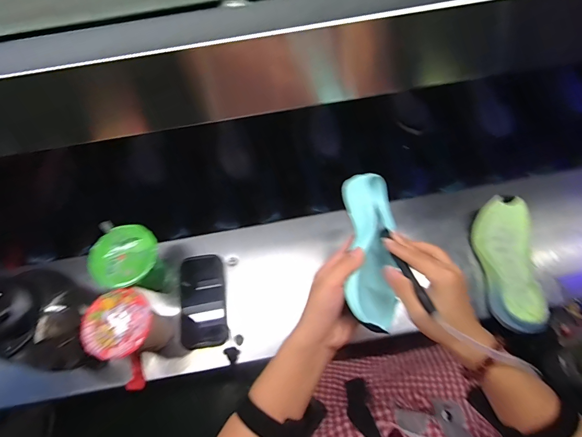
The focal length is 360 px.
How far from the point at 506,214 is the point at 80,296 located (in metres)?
0.724

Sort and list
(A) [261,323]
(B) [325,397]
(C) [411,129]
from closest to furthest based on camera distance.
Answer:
(B) [325,397] < (A) [261,323] < (C) [411,129]

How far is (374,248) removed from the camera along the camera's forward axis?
434 millimetres

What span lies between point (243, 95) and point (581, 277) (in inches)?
26.50

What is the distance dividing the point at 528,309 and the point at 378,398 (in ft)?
0.931

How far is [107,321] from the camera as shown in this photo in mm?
487

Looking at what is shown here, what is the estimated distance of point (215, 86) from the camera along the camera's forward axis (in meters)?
0.567

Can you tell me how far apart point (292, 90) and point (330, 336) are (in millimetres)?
374

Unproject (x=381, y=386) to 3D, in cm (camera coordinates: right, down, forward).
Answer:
(14.5, 27.0, 57.3)

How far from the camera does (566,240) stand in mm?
661

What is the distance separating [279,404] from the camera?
1.168 ft

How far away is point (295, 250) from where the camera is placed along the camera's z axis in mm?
684

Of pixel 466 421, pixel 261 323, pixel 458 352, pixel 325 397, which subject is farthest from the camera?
pixel 261 323

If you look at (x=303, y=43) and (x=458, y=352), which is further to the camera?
(x=303, y=43)

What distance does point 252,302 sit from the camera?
0.644m

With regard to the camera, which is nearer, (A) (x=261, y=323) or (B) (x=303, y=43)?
(B) (x=303, y=43)

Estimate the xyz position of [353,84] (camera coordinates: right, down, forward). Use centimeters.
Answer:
(9.5, -20.4, 54.6)

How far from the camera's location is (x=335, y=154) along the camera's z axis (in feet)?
2.569

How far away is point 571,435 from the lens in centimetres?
33.9

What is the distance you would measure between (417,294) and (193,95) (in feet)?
1.481

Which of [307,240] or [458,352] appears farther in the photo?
[307,240]

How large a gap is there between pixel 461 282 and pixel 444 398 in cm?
28.9

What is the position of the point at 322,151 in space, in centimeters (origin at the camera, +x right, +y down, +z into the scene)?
(6.8, -14.5, 77.9)
